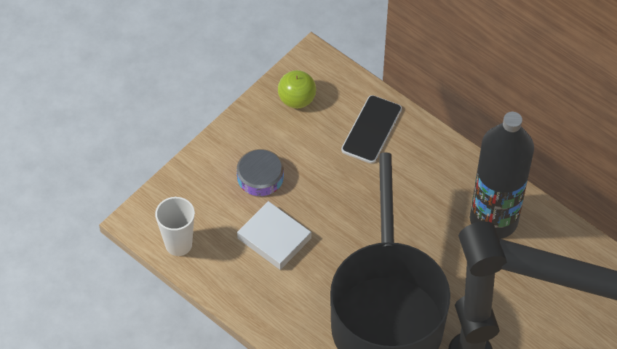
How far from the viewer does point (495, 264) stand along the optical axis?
2.46 m

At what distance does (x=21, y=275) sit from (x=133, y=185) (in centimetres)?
33.2

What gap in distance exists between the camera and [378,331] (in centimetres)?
281.6

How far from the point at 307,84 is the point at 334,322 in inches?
19.95

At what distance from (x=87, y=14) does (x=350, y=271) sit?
1.47m

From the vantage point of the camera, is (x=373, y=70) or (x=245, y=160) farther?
(x=373, y=70)

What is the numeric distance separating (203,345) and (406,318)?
2.656 ft

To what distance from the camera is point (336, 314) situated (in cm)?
270.8

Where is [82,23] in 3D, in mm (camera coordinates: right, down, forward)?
(-551, -368, 4002)

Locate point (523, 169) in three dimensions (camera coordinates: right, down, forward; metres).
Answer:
(0.360, -0.009, 2.744)

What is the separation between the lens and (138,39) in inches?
156.52

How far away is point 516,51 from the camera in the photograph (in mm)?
3218

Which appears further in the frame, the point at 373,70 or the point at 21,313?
the point at 373,70

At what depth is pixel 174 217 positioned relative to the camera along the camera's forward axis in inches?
113.46

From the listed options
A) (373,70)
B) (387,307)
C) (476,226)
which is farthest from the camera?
(373,70)

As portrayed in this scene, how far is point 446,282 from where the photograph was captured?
2741mm

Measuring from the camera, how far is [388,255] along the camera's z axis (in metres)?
2.81
